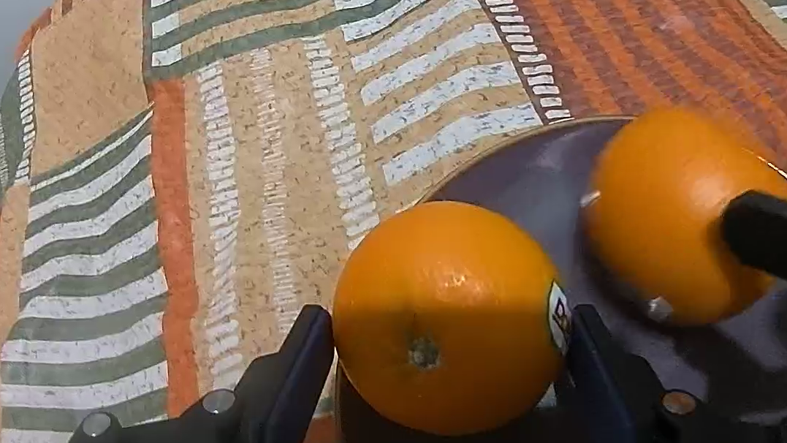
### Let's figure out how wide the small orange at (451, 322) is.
0.057 m

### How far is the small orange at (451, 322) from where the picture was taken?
0.094 m

